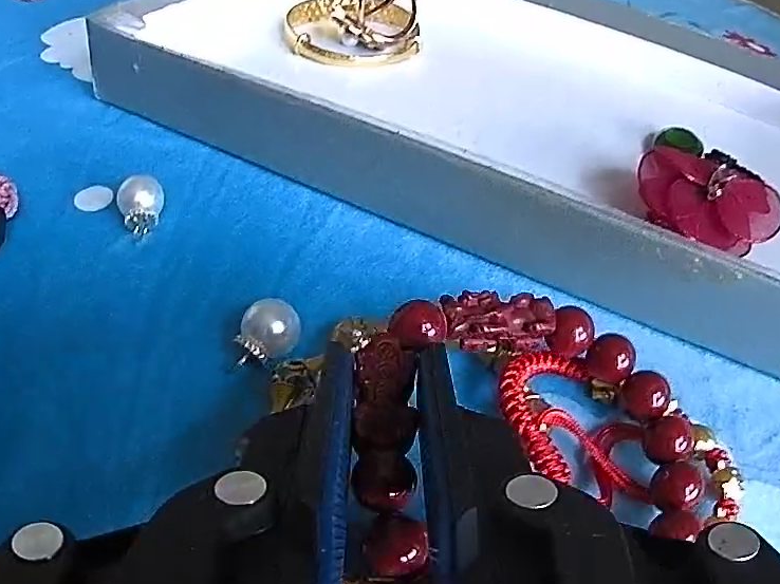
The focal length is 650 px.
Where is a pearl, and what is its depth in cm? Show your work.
Position in the image: (268, 330)
Opposite edges: (237, 345), (297, 314)
Span in pixels = sqrt((297 - 237)^2 + (345 - 314)^2) = 68 px
Actual span ≈ 1.5 cm
Distance = focal length * actual span / span in pixels = 650 * 1.5 / 68 = 14.3 cm
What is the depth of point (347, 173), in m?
0.187
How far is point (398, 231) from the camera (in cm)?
18.6
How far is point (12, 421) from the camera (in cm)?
12.2
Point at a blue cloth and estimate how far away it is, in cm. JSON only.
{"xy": [74, 387], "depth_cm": 13.3}
